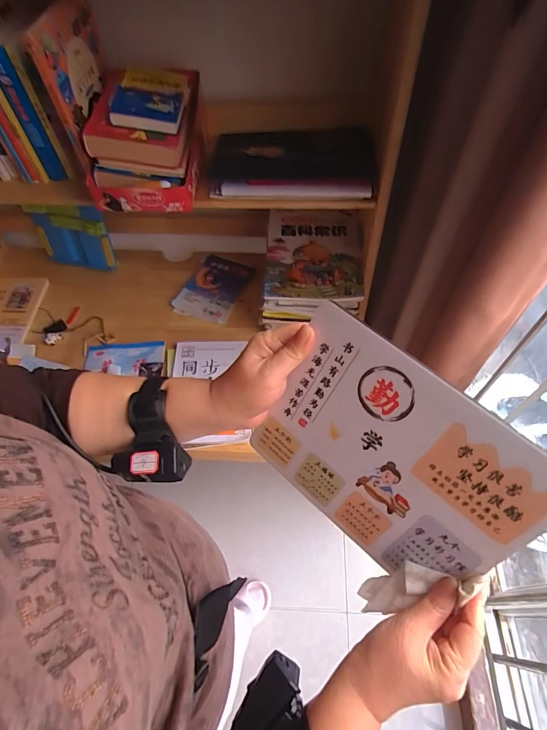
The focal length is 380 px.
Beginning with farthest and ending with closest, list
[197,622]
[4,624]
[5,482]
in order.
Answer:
[197,622]
[5,482]
[4,624]

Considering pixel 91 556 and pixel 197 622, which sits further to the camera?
pixel 197 622

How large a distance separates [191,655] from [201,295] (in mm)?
842

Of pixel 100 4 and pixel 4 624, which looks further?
pixel 100 4

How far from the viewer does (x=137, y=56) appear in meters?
0.77

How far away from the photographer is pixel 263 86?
0.79 meters

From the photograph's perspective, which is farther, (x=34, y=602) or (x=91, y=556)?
(x=91, y=556)

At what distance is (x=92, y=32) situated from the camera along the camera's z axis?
2.235 ft

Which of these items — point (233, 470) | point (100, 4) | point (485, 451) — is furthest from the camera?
point (233, 470)

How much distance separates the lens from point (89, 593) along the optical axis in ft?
0.73

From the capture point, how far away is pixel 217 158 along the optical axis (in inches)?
29.84

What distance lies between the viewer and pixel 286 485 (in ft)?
4.40

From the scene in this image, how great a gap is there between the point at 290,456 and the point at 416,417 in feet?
0.45

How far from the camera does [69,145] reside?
73.2 cm

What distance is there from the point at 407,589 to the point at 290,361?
0.22 m

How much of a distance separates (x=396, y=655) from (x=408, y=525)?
9.7 cm

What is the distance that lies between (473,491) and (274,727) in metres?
0.24

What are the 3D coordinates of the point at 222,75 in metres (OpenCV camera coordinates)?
(-0.094, -0.541, 0.761)

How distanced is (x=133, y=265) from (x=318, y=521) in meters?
1.01

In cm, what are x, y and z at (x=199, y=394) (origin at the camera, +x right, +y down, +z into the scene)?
(-6.8, 2.9, 35.4)

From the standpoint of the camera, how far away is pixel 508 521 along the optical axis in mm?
274

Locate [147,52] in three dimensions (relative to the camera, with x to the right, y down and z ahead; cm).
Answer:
(-23.3, -57.4, 75.3)

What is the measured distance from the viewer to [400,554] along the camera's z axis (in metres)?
0.33
